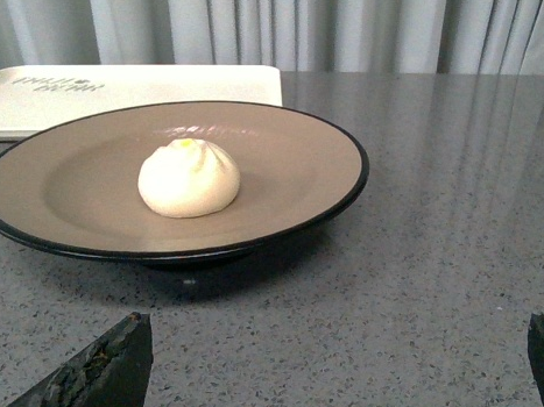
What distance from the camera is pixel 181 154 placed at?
26.0 cm

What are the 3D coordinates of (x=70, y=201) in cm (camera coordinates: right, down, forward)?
(-12.2, -0.1, 28.5)

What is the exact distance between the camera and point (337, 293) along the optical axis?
244 mm

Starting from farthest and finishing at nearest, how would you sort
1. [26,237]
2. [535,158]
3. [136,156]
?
[535,158] → [136,156] → [26,237]

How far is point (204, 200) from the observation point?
0.262 metres

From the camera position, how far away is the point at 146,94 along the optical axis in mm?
585

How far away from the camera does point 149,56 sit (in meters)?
0.734

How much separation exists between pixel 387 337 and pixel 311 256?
76mm

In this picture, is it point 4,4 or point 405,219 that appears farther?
point 4,4

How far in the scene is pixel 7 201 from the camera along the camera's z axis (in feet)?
0.793

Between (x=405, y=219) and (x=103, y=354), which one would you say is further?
(x=405, y=219)

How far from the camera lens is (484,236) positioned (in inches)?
11.54

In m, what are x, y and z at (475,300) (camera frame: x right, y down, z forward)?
(0.107, 0.051, 0.237)

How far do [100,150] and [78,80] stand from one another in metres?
0.369

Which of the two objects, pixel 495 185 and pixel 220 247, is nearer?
pixel 220 247

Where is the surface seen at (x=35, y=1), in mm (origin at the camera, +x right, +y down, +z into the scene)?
(-340, -290, 691)

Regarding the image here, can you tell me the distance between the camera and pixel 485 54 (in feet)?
2.284

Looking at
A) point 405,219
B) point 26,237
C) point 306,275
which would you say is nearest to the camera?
point 26,237

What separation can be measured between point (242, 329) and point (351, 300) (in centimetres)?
5.9

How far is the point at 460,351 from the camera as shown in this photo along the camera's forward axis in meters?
0.206

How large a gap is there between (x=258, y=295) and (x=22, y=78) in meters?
0.580

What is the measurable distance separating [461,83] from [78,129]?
20.76 inches
